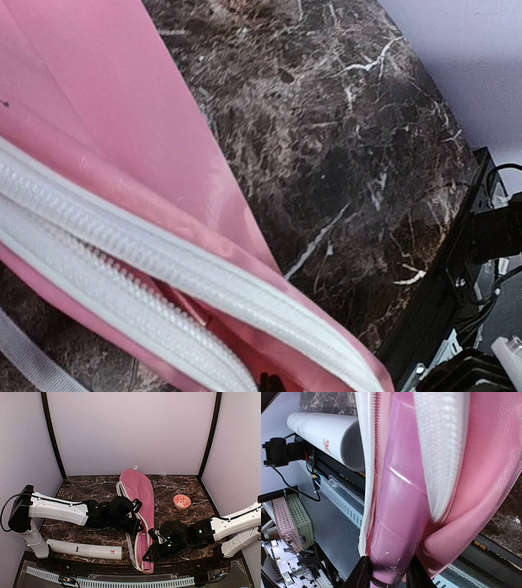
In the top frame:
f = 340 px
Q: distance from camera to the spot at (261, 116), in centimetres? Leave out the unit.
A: 25.9
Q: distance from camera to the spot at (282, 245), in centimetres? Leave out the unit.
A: 23.9
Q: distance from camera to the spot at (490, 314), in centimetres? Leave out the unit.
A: 37.9
